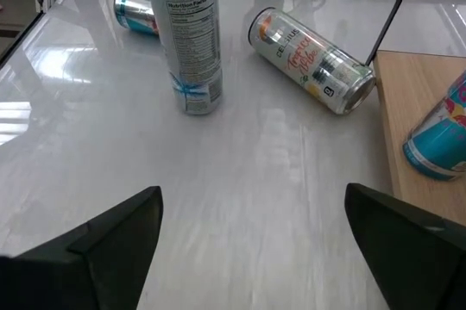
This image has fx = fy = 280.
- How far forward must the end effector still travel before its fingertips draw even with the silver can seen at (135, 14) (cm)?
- 32.0 cm.
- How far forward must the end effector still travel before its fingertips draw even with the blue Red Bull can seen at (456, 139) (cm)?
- 8.7 cm.
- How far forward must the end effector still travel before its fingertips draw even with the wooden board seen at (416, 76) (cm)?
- 20.7 cm.
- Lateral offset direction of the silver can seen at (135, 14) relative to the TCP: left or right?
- Left.
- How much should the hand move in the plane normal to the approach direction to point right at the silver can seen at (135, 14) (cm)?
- 13.5 cm to the left, 10.2 cm up.
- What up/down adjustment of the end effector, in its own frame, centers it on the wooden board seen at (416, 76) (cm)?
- 3.0 cm up.
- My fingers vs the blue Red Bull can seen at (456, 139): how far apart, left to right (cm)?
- 14.9 cm to the right.
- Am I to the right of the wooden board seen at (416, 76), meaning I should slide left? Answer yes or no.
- No.
